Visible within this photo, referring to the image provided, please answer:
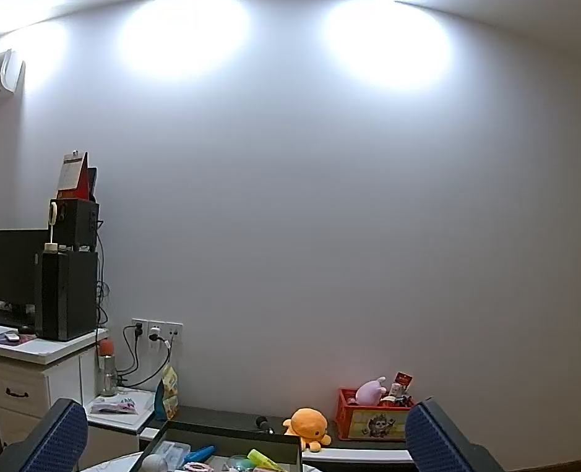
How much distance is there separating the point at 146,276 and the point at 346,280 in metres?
0.893

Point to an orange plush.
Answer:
(306,425)

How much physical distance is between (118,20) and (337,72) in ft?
4.064

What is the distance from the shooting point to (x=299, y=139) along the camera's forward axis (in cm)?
169.5

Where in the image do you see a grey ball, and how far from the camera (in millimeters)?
[154,466], 490 millimeters

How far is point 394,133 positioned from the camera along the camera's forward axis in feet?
5.606

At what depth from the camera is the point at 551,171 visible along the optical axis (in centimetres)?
171.9

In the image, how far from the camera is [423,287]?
1655 millimetres

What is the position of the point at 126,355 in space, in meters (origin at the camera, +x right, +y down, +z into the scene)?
(-0.757, 0.542, 1.589)

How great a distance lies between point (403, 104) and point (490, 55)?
2.334 feet

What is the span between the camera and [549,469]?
158.1 cm

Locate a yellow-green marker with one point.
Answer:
(271, 464)

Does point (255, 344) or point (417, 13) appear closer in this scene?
point (255, 344)

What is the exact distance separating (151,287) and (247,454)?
114.1 centimetres

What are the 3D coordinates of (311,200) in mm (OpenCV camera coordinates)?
(93, -158, 1673)

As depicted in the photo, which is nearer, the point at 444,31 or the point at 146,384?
the point at 146,384

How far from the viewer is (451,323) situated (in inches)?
64.77

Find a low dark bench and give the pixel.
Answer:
(351, 452)

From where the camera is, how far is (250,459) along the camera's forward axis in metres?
0.586

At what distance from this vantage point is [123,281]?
1629 millimetres

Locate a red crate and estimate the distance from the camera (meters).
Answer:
[369, 419], 1.395 meters

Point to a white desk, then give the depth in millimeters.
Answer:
(16,344), 1130 millimeters
